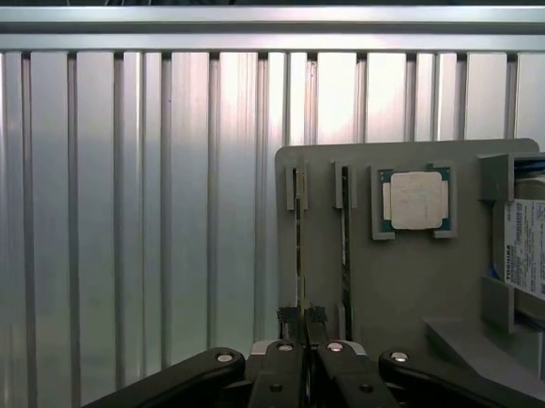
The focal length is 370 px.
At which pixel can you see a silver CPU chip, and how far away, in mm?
(416, 200), 273 mm

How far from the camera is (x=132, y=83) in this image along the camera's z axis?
30.7 centimetres

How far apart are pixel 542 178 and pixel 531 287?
70mm

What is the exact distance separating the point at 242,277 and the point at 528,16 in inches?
12.19

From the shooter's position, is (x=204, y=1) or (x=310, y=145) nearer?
(x=310, y=145)

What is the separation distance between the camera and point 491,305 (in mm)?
272

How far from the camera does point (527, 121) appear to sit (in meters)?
0.29

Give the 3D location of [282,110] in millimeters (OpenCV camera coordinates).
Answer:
(9, -76, 301)

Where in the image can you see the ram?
(298,249)

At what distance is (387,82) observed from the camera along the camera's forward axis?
0.967 feet

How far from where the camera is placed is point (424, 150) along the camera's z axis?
0.28m

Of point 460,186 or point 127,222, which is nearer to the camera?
point 460,186

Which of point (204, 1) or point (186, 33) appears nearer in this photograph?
point (186, 33)

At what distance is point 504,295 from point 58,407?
0.37m

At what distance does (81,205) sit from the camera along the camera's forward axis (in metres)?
0.31

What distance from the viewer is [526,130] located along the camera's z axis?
28.8 cm

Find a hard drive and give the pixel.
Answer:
(544, 249)

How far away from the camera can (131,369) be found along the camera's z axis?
0.32 meters

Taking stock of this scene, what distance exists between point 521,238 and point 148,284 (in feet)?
0.93

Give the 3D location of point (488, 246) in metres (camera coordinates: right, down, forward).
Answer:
(0.169, 0.033, 0.283)
